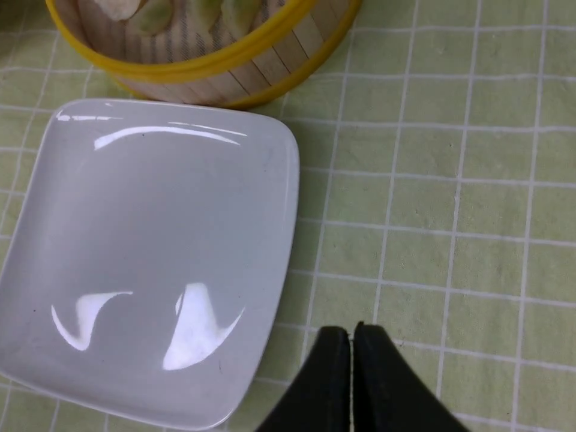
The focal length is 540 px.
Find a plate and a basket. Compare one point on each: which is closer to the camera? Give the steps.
Plate: at (139, 239), depth ≈ 43.7 cm
Basket: at (224, 66), depth ≈ 38.3 cm
Depths: 38.3 < 43.7
Closer to the camera: basket
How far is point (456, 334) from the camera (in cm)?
36.0
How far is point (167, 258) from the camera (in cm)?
42.6
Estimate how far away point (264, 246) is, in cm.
40.2
